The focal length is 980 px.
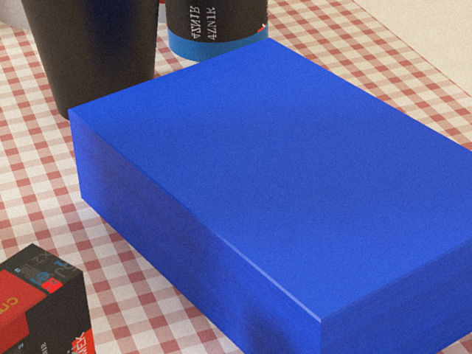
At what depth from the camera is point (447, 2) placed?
2.352 meters

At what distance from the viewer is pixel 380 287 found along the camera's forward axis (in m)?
0.372

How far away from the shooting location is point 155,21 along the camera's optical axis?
1.879 ft

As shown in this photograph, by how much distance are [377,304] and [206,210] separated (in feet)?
0.283

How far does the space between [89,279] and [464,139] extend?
0.232 meters

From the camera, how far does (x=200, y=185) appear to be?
0.433m

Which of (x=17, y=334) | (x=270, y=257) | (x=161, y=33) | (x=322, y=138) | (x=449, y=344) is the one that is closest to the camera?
(x=17, y=334)

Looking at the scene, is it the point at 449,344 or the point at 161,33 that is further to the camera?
the point at 161,33

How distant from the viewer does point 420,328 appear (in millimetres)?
401

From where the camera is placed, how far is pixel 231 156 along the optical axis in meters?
0.451

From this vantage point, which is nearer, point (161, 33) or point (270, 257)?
point (270, 257)

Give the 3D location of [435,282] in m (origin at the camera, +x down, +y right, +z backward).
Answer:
(0.042, 0.080, -0.392)

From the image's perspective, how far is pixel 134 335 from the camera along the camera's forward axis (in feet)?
1.430

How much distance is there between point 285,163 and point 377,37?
0.838 feet

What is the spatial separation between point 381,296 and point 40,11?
10.67 inches

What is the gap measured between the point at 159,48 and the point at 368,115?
0.762 ft

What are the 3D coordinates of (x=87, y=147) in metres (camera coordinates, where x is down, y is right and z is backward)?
(-0.015, -0.074, -0.490)

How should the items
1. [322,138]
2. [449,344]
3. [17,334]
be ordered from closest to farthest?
[17,334]
[449,344]
[322,138]

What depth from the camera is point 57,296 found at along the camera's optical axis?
14.16 inches

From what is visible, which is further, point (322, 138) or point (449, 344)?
point (322, 138)

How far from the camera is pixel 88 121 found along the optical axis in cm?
48.2

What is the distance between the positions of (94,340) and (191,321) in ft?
0.144

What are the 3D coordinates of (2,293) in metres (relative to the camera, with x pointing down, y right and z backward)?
(0.042, -0.085, -0.356)
